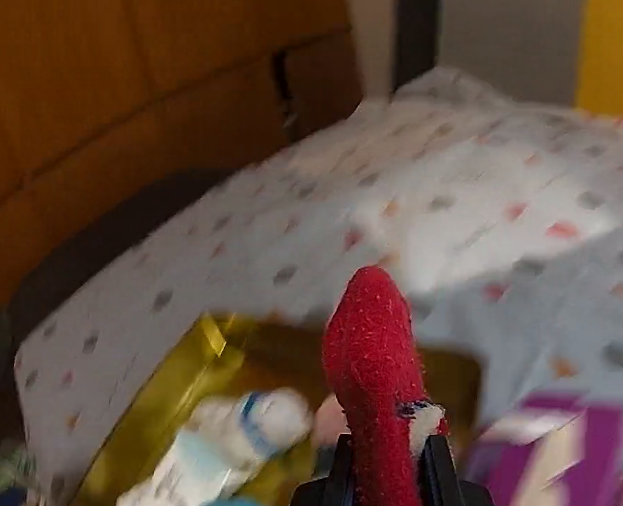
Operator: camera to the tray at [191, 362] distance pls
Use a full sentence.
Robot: The tray at [191, 362] has a depth from the camera of 413 millimetres.
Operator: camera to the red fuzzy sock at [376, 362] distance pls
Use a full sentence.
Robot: The red fuzzy sock at [376, 362] has a depth from the camera of 105 millimetres.
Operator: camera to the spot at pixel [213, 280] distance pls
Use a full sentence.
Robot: The spot at pixel [213, 280] has a depth from the camera of 565 millimetres.
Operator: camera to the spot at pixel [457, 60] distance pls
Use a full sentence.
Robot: The spot at pixel [457, 60] has a depth from the camera of 957 millimetres.
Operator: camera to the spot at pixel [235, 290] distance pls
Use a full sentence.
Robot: The spot at pixel [235, 290] has a depth from the camera of 530 millimetres.
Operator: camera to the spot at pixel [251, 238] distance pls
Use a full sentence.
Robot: The spot at pixel [251, 238] has a depth from the camera of 610 millimetres.
